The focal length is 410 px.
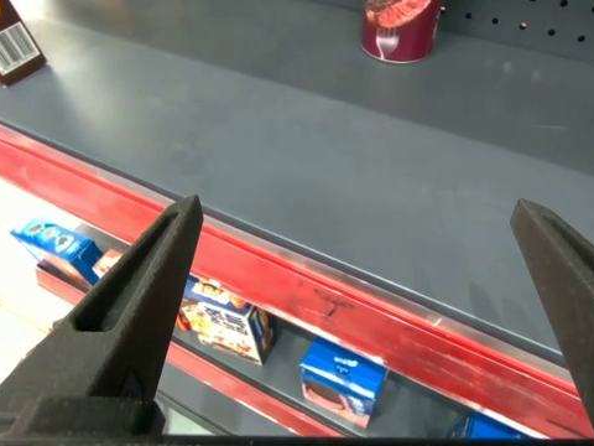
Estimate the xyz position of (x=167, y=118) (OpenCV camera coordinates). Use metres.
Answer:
(-0.099, -0.081, 0.325)

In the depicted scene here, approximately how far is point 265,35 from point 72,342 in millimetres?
373

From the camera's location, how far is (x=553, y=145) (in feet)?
0.924

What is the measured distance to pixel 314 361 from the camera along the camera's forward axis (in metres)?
0.437

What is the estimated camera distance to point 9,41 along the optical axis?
0.360 m

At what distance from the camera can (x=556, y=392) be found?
0.181 metres

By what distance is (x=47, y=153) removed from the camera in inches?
12.02

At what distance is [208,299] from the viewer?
47.5 centimetres

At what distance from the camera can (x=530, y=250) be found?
0.356ft

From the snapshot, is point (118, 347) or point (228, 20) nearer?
point (118, 347)

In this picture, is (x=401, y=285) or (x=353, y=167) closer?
(x=401, y=285)

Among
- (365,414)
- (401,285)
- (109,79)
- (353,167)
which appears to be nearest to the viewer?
(401,285)

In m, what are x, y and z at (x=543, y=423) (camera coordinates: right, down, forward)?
(0.122, 0.099, 0.189)

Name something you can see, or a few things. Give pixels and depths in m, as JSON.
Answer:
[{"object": "can", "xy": [401, 29], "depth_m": 0.342}]

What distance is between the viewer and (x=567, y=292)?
0.090 metres

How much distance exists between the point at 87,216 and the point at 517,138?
0.320 m

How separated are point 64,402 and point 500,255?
227 millimetres

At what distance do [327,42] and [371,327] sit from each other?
278 mm
